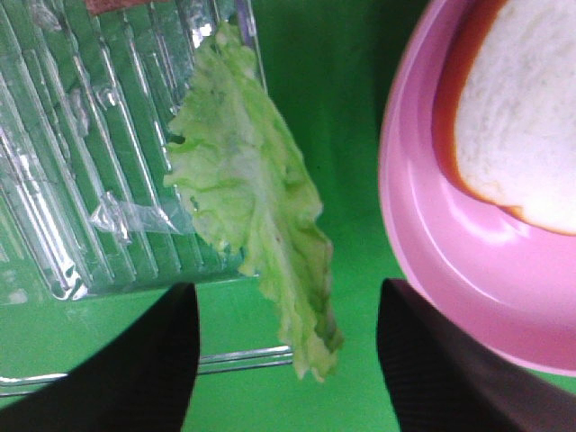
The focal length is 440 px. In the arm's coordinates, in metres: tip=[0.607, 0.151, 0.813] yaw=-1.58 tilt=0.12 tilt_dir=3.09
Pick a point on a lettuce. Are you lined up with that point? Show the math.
Lettuce: pixel (247, 199)
Going straight down, the gripper lands at: (284, 184)
Offset right in the image: about -0.015 m
Offset up in the image: about -0.002 m
Image right, in the arm's axes = (cos(yaw), sin(yaw)) = (cos(-1.58), sin(-1.58)) = (-0.009, -1.000)
Image up, in the arm's axes = (-sin(yaw), cos(yaw)) = (1.000, -0.009)
Move = offset right * image right + offset up * image up = -0.015 * (-0.009, -1.000) + (-0.002) * (1.000, -0.009) = (-0.002, 0.015) m
Goal = tip + move = (0.607, 0.151) + (-0.002, 0.015) = (0.605, 0.166) m
Distance to move = sqrt((-0.002)^2 + 0.015^2) = 0.015 m
Lined up (within 0.02 m)? 0.015 < 0.02, so yes
